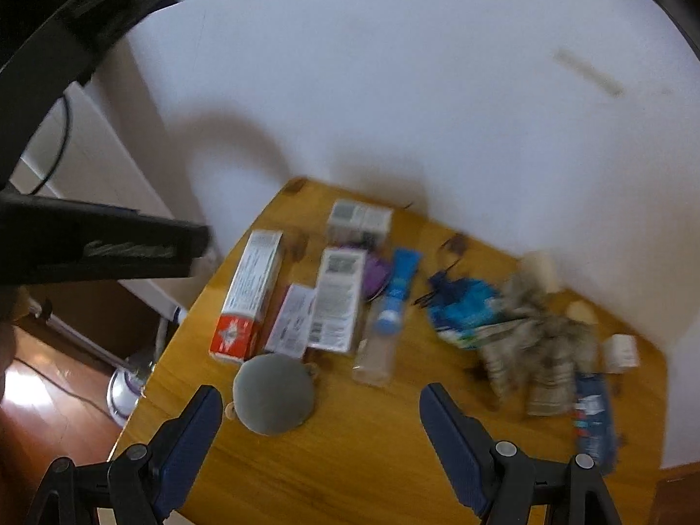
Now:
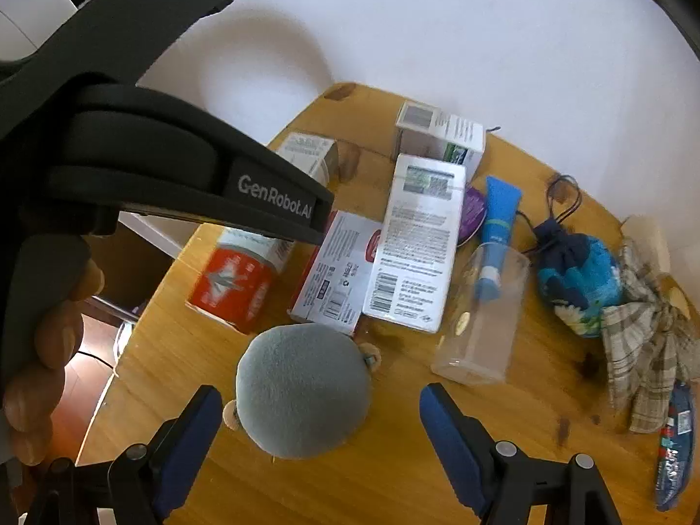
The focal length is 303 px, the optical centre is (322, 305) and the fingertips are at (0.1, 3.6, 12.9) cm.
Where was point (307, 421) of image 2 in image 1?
[275, 408]
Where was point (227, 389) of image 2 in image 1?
[225, 392]
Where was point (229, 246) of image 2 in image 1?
[230, 313]
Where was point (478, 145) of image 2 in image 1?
[385, 227]
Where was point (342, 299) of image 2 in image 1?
[295, 338]
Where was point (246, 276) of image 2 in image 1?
[244, 330]
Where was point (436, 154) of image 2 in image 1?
[356, 239]
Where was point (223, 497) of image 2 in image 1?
[222, 471]
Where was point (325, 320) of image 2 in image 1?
[285, 351]
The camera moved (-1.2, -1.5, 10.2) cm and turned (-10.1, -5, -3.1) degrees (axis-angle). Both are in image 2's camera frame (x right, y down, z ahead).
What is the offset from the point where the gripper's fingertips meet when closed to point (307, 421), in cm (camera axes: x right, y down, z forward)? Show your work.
Same point in image 1: (275, 408)
Lens distortion: small
Without the rotation = (275, 408) rotated by (10.1, 5, 3.1) degrees = (299, 349)
Shift in y = 349 - 421 = -72 px
Pixels from centre = 349 - 305 = 44 px
Depth = (focal length * move down - pixels from centre * move ahead) / shift = (303 * (-1.5) - 44 * 10.2) / (-72) = (-454.5 - 448.8) / (-72) = -903.3 / (-72) = 12.5 cm
Right of the camera ~ -0.7 cm
Down from the camera ~ 5.1 cm
From the fingertips = (right, down, depth) - fingertips = (-0.7, 5.1, 12.5) - (0.1, 3.6, 12.9) = (-0.8, 1.5, -0.4) cm
Between the fingers? maybe
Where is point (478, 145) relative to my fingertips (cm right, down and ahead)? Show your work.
Same point in image 1: (385, 227)
Lens distortion: too large to triangulate
Depth ~ 15.9 cm
Right of the camera ~ 10.2 cm
Down from the camera ~ -10.5 cm
From the fingertips = (right, down, depth) - fingertips = (10.2, -10.5, 15.9) - (0.1, 3.6, 12.9) = (10.1, -14.1, 3.0) cm
Between the fingers? no
